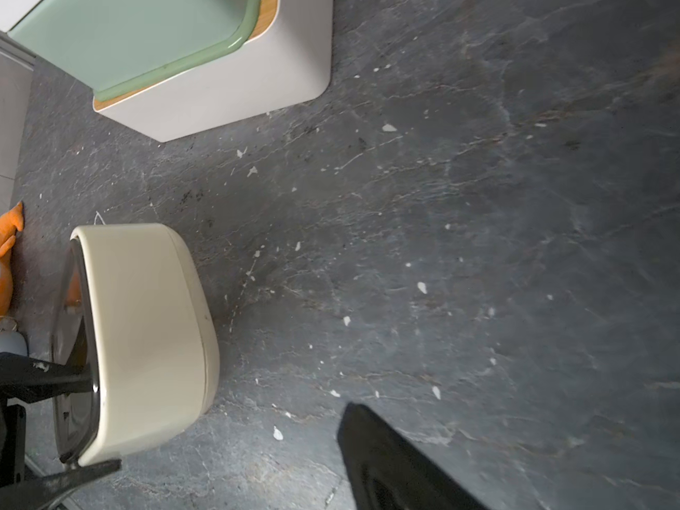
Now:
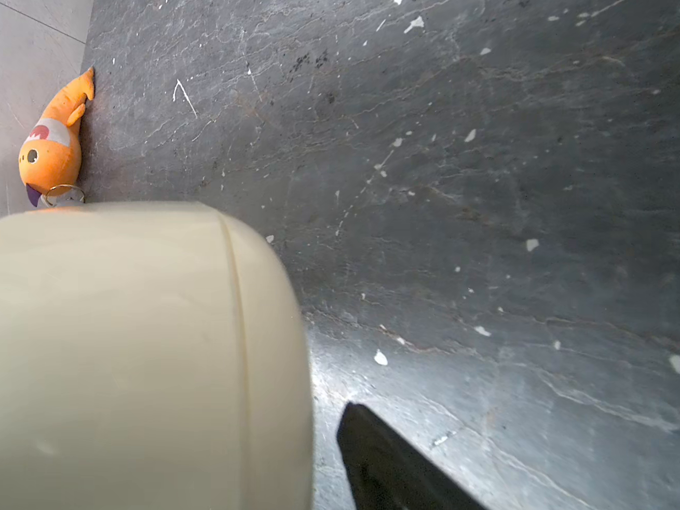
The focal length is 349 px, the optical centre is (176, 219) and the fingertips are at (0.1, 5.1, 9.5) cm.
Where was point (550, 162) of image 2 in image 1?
[342, 261]
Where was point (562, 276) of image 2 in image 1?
[367, 341]
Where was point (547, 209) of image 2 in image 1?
[348, 294]
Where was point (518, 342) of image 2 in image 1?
[356, 397]
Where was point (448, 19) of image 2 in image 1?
[270, 168]
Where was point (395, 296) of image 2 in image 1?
[278, 377]
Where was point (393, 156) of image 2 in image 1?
[256, 264]
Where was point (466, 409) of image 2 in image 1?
[339, 464]
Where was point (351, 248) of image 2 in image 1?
[242, 341]
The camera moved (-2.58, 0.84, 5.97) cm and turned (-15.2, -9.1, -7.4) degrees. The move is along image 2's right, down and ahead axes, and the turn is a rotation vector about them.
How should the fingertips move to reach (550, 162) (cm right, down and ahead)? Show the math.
Match in image 1: (342, 261)
Lens distortion: small
Without the rotation = (342, 261) rotated by (15.2, 9.1, 7.4) degrees = (414, 194)
Parallax in x = 414 - 550 = -136 px
Pixels from centre = 414 - 176 = 238 px
Depth = (focal length * move right - pixels from centre * move ahead) / parallax = (349 * (-2.58) - 238 * 5.97) / (-136) = (-900.42 - 1420.86) / (-136) = -2321.28 / (-136) = 17.1 cm
Right of the camera ~ 18.4 cm
Down from the camera ~ -2.6 cm
From the fingertips = (right, down, depth) - fingertips = (18.4, -2.6, 17.1) - (0.1, 5.1, 9.5) = (18.3, -7.7, 7.6) cm
Is that point where the fingertips would close? no
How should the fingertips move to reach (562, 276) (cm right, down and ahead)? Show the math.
Match in image 1: (367, 341)
Lens distortion: small
Without the rotation = (367, 341) rotated by (15.2, 9.1, 7.4) degrees = (417, 278)
Parallax in x = 417 - 562 = -145 px
Pixels from centre = 417 - 176 = 241 px
Depth = (focal length * move right - pixels from centre * move ahead) / parallax = (349 * (-2.58) - 241 * 5.97) / (-145) = (-900.42 - 1438.77) / (-145) = -2339.19 / (-145) = 16.1 cm
Right of the camera ~ 17.9 cm
Down from the camera ~ 2.4 cm
From the fingertips = (right, down, depth) - fingertips = (17.9, 2.4, 16.1) - (0.1, 5.1, 9.5) = (17.8, -2.7, 6.6) cm
Is that point where the fingertips would close? no
